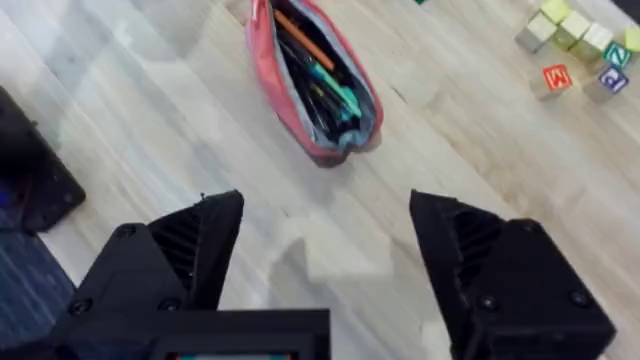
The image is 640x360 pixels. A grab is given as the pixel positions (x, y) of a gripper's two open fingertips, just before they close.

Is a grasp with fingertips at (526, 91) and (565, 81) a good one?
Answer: Yes

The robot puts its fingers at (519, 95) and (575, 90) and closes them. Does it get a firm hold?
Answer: Yes

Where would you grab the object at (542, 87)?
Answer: [[513, 83], [578, 92]]

